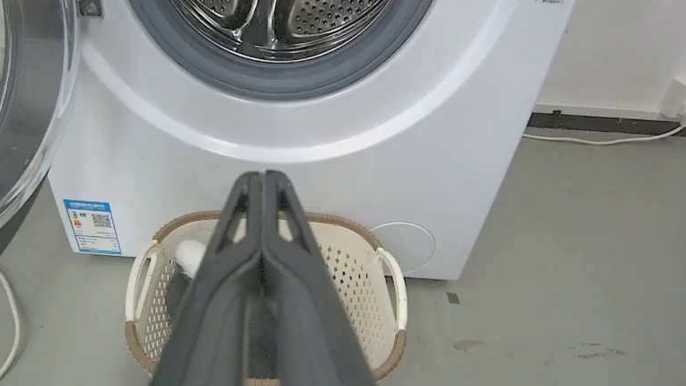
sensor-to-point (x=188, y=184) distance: 0.568 metres
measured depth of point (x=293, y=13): 0.813 metres
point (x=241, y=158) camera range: 0.548 metres
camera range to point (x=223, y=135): 0.542 metres
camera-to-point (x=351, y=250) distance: 0.610 metres
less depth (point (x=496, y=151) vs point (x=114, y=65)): Point (x=114, y=65)
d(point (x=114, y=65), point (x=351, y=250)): 0.384 metres
